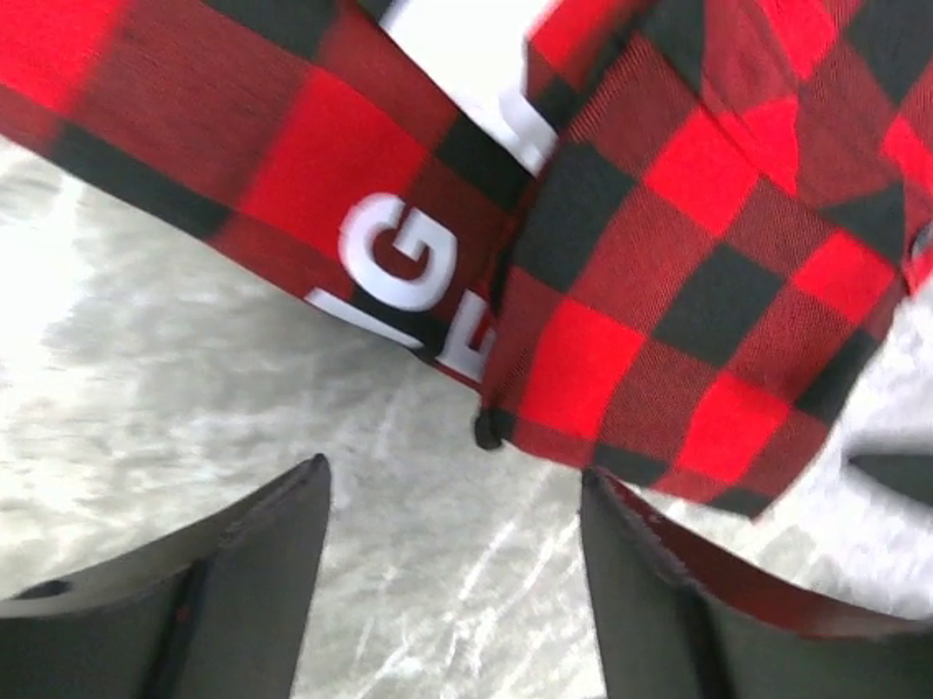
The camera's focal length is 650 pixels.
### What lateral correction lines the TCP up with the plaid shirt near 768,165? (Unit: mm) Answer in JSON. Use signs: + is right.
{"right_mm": 94}

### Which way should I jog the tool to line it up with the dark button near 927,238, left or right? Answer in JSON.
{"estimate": "right"}

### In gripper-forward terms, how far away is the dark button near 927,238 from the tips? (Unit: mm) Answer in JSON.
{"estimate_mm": 114}

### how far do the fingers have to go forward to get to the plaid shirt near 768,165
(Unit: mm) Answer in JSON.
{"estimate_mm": 100}

